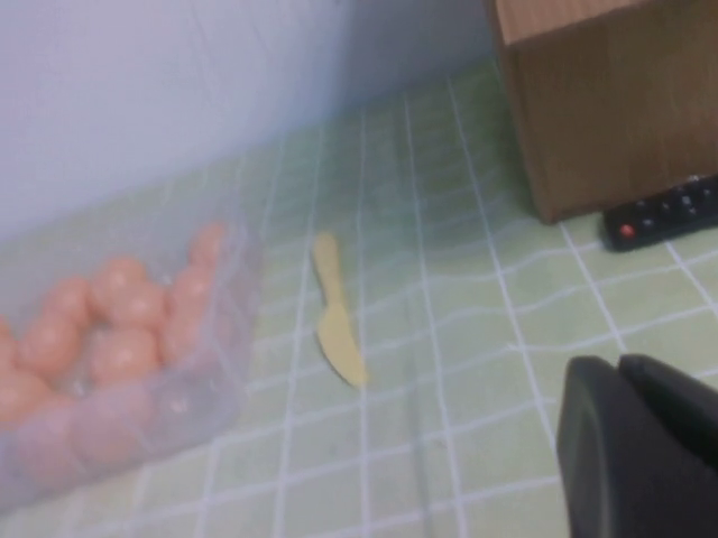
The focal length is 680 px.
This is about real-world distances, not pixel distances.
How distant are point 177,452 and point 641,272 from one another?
0.290 metres

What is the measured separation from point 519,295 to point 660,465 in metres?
0.326

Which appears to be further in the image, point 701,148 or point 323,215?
point 323,215

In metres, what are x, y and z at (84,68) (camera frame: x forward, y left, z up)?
(0.730, 0.283, 0.222)

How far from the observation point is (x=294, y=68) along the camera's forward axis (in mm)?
725

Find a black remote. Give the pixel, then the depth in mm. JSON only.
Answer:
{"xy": [662, 213], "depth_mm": 391}

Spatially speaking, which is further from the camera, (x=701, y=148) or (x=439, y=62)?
(x=439, y=62)

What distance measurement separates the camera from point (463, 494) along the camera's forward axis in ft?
1.011

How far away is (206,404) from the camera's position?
15.86 inches

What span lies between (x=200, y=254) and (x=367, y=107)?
1.059ft

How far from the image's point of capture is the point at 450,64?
719 mm

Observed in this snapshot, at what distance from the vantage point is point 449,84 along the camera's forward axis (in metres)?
0.702

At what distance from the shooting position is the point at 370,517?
322 millimetres

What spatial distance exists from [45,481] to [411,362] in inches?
9.37

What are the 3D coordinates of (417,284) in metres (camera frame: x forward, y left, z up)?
(0.447, -0.045, -0.005)

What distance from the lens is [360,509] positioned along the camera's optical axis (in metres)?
0.328

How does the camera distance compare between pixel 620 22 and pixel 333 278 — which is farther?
pixel 333 278

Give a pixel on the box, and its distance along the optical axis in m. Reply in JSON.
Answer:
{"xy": [112, 336], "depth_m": 0.468}

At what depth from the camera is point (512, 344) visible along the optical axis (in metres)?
0.368
